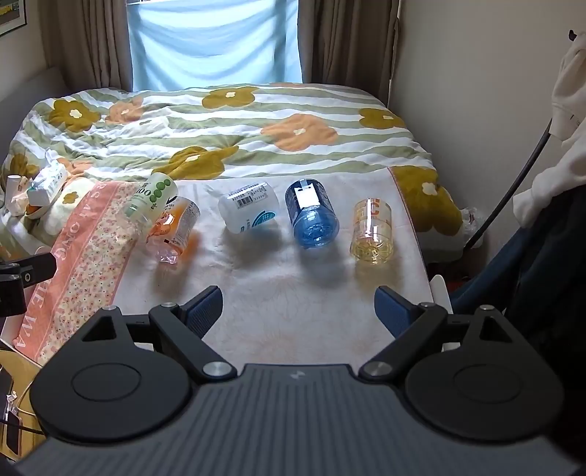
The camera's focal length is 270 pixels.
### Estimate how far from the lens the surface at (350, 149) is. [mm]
about 884 mm

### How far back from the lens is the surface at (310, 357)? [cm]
about 28.8 cm

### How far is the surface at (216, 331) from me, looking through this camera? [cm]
about 30.3 cm

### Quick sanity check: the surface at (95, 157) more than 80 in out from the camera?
nope

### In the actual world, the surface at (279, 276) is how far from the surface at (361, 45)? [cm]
about 149.6 cm

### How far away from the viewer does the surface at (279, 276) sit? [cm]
about 36.2 cm

